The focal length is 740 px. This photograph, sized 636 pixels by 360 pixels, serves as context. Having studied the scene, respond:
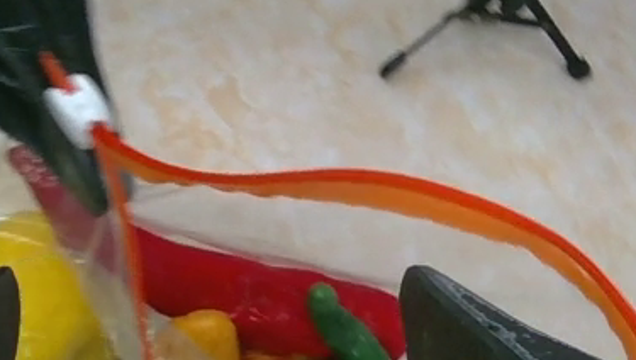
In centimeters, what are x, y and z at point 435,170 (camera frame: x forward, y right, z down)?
(54.6, 8.3, -0.7)

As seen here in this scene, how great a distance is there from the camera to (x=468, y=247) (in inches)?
20.70

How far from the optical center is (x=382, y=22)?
59.5 centimetres

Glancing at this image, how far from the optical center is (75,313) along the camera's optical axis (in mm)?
229

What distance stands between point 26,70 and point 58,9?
0.056 ft

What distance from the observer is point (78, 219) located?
20.6cm

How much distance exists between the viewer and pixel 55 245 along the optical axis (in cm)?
22.6

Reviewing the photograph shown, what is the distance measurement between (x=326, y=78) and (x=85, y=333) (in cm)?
34.7

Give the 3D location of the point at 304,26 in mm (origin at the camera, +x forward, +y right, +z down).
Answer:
(560, -12, -116)

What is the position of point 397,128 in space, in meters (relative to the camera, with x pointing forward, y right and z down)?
(0.550, 0.056, -0.038)

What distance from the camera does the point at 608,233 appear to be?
585 mm

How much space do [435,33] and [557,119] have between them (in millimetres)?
132

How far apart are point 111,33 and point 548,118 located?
35.4 cm

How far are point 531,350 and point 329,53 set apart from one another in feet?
1.543

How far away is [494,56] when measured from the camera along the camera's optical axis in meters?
0.629

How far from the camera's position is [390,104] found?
558 mm

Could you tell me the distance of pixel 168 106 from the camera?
48.1 centimetres
